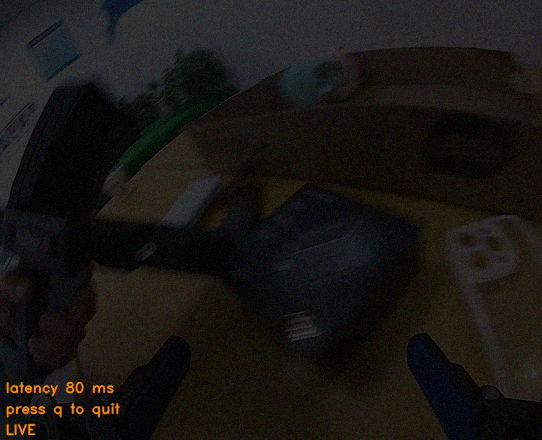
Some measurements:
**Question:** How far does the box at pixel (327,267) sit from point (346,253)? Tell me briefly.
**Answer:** My estimate is 12 mm.

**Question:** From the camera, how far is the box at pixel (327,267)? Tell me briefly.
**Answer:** Depth: 139 mm.

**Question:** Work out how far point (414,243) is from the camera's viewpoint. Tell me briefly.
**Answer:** 131 mm from the camera.

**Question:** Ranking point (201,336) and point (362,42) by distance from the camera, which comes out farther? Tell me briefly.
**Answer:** Point (362,42) is more distant.

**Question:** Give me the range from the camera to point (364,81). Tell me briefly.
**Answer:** Depth: 427 mm.

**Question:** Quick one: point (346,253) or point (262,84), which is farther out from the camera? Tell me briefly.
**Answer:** It would be point (262,84).

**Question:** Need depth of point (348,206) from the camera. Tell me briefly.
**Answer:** 166 mm.

